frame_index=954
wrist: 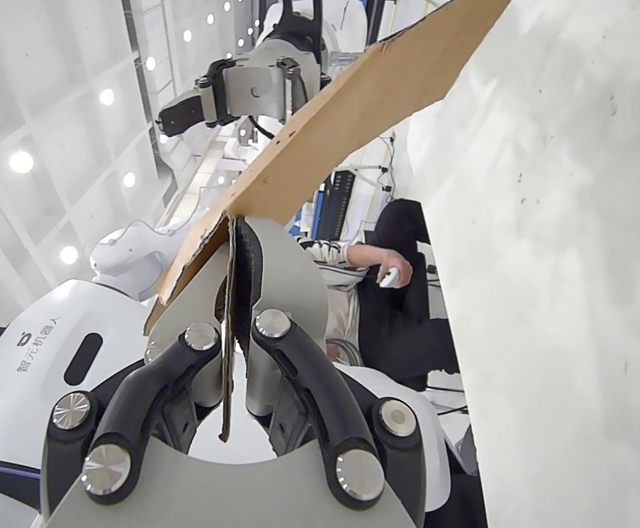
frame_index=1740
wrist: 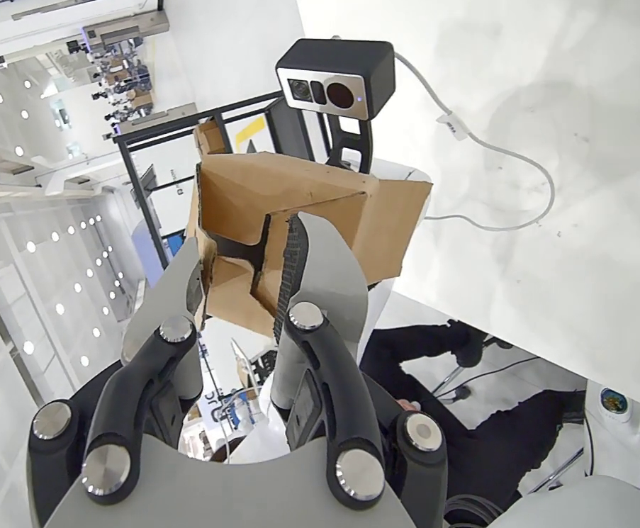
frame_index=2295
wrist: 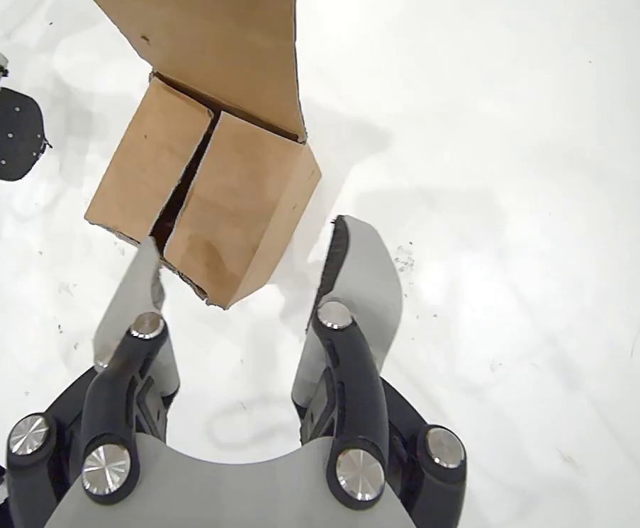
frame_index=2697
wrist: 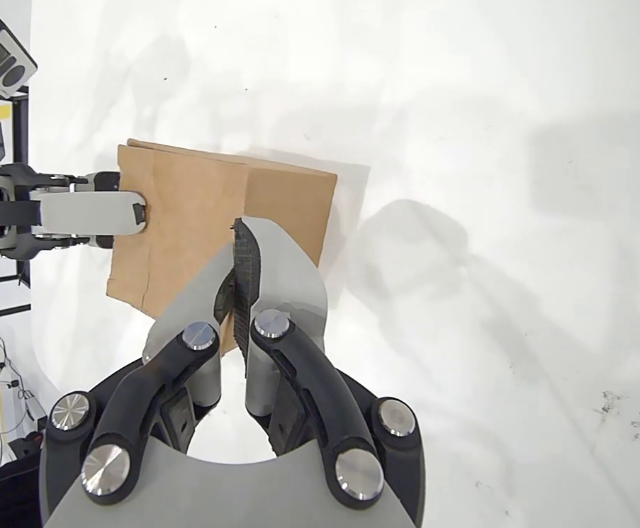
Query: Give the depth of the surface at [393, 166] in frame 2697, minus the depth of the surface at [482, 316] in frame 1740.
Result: -13.0in
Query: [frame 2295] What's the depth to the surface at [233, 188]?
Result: Around 5.4in
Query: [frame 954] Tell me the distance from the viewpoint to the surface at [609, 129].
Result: Around 8.1in
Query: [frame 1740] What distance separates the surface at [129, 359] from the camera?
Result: Around 3.3in
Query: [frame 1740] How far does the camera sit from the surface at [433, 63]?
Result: Around 15.6in
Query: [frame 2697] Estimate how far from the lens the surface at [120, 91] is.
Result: Around 10.4in
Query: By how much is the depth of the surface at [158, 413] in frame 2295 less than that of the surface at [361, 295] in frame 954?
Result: 43.0in
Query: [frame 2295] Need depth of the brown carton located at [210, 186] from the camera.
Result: Around 5.4in
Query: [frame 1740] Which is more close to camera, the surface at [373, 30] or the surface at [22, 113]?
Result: The surface at [373, 30]
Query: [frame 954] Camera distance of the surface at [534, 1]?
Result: Around 11.0in
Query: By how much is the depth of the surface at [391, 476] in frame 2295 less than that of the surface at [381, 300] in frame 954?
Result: 42.4in
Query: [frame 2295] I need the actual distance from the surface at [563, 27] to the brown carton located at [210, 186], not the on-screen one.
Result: Around 8.1in
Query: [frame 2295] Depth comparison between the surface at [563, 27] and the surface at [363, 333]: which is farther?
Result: The surface at [563, 27]
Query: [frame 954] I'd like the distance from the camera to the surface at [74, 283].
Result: Around 18.2in
